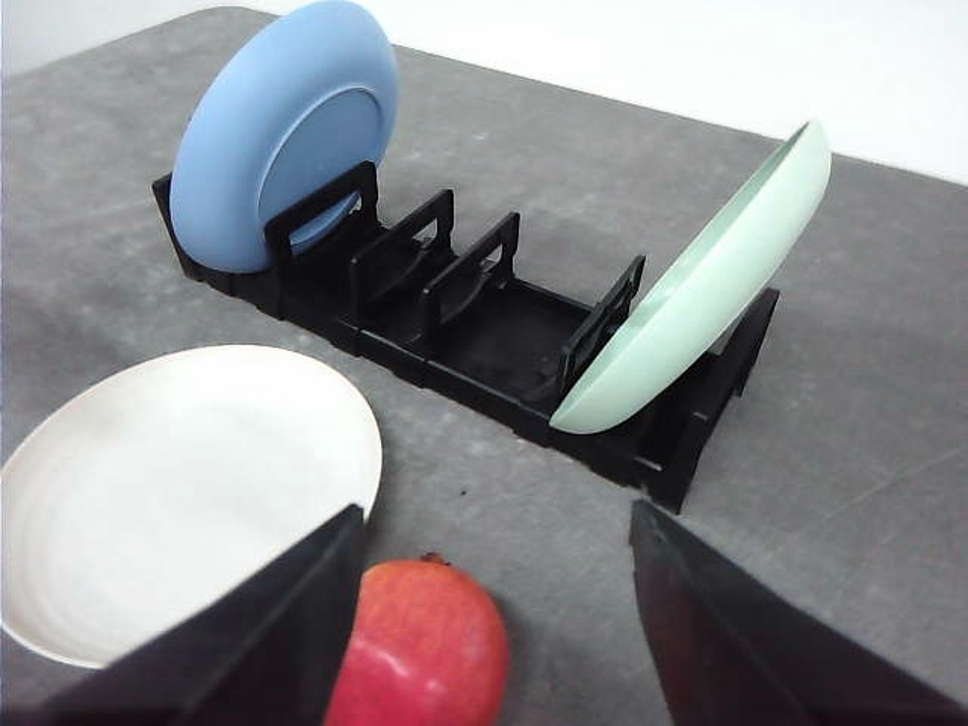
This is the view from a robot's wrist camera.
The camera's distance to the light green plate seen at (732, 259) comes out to 0.26 metres.
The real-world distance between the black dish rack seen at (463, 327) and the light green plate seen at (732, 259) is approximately 0.23 metres.
